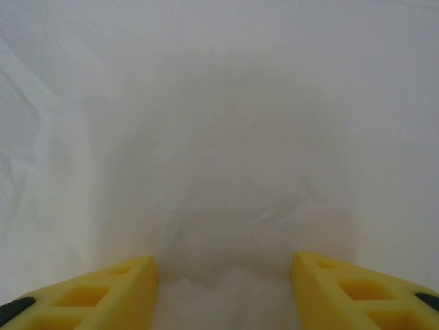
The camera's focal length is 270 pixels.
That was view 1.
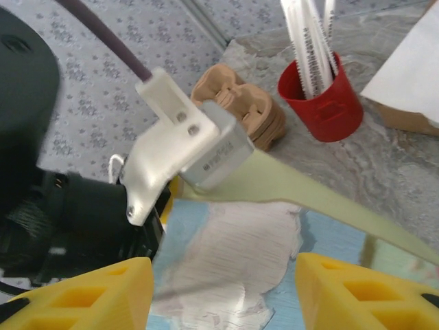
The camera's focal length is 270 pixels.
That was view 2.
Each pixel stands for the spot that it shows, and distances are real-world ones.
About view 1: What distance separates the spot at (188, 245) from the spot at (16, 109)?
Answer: 2.9 inches.
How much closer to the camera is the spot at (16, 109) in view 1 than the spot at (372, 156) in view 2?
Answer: 11.9 inches.
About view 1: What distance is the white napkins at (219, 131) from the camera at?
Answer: 3.7 inches.
